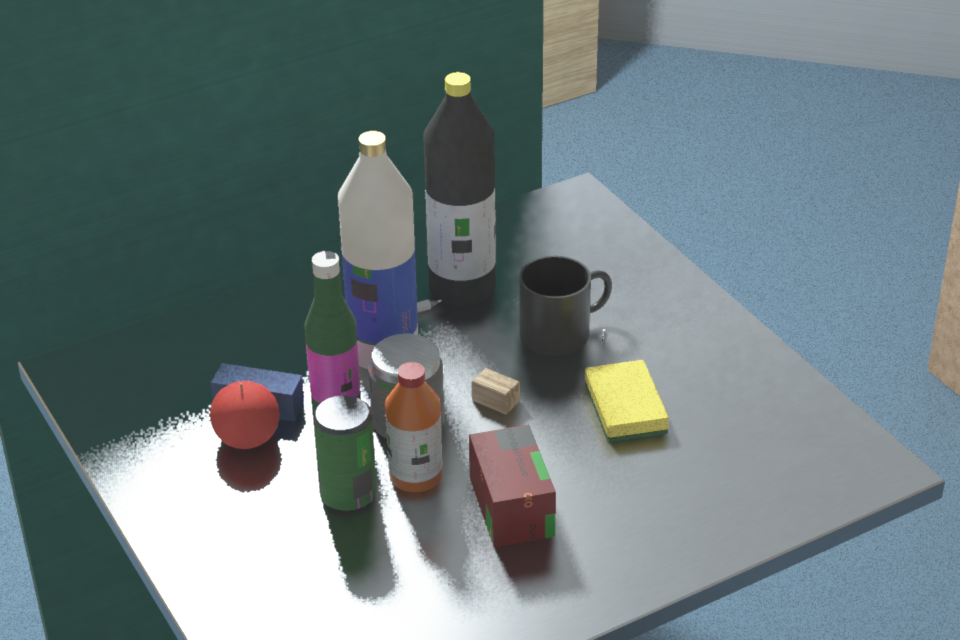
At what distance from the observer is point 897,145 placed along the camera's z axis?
14.256 feet

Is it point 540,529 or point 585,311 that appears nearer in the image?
point 540,529

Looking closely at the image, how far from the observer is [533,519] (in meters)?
2.04

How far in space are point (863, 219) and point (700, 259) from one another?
401 millimetres

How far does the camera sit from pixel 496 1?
2594 mm

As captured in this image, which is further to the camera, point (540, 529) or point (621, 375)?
point (621, 375)

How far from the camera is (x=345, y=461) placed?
2.05m

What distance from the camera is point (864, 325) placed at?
12.477 ft

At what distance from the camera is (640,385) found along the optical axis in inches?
88.00

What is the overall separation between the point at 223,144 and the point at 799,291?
1.75 meters

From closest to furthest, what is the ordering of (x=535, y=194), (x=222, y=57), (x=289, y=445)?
(x=289, y=445) < (x=222, y=57) < (x=535, y=194)

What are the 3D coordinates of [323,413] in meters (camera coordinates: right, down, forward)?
(-0.173, 0.103, 2.051)

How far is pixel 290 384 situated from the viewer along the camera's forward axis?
221.7 centimetres

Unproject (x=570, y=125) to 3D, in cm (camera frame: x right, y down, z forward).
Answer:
(21.6, -46.4, 443.3)

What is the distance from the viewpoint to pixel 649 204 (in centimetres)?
416.2

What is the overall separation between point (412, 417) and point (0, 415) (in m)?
0.75

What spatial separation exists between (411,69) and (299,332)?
1.456ft
